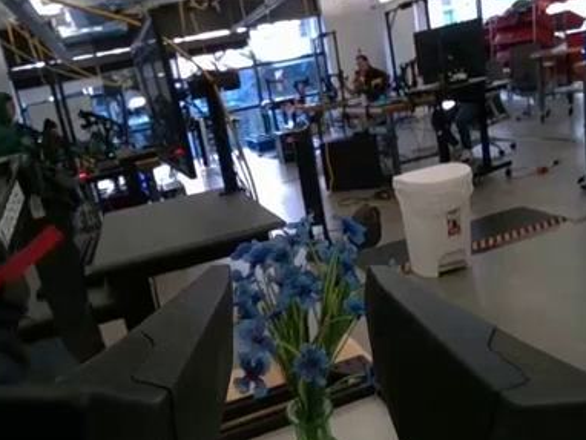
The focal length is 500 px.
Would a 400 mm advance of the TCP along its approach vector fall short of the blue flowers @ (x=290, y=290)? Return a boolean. False
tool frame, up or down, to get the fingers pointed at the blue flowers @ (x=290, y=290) Down
